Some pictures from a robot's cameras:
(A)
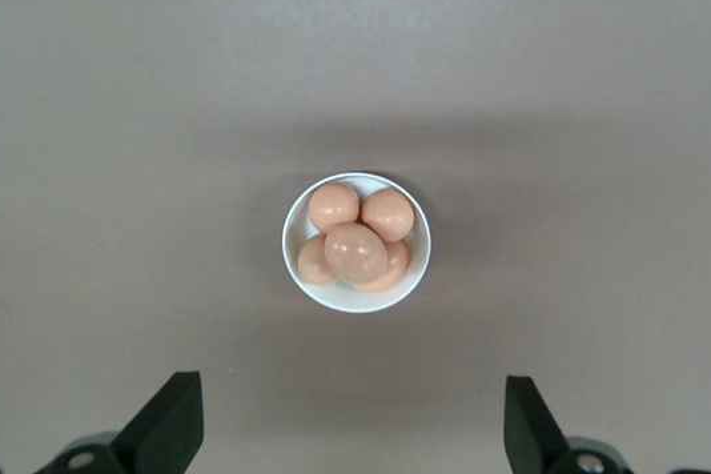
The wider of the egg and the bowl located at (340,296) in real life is the bowl.
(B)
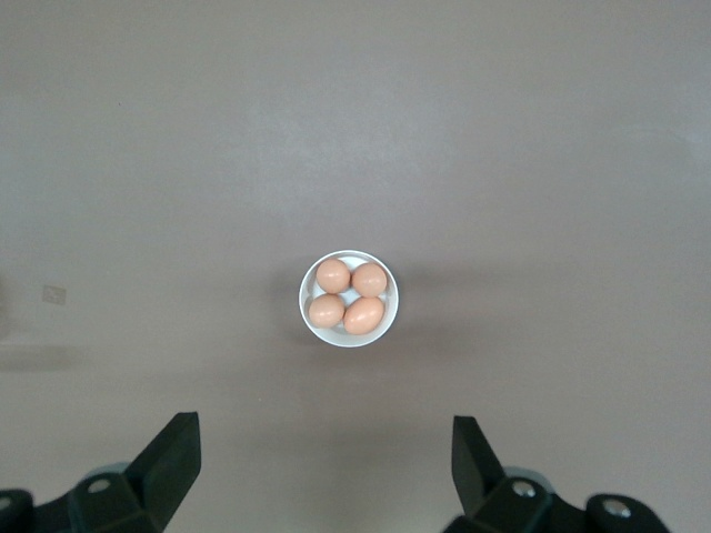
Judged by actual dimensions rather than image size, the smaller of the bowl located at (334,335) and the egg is the egg.
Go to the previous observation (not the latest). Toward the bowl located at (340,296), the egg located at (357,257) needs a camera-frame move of 2 cm left, 4 cm down and 4 cm forward.
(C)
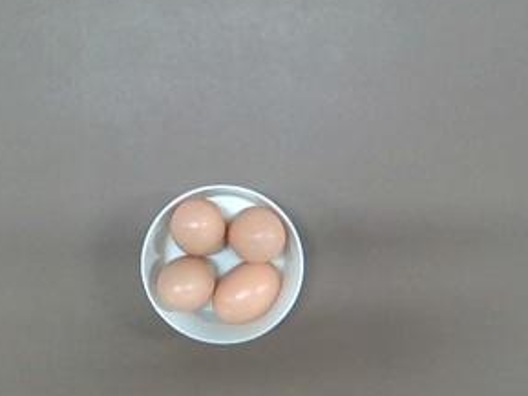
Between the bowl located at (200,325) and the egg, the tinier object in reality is the egg.
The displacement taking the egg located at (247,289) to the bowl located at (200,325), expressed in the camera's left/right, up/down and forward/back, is 4 cm left, 3 cm down and 1 cm forward.
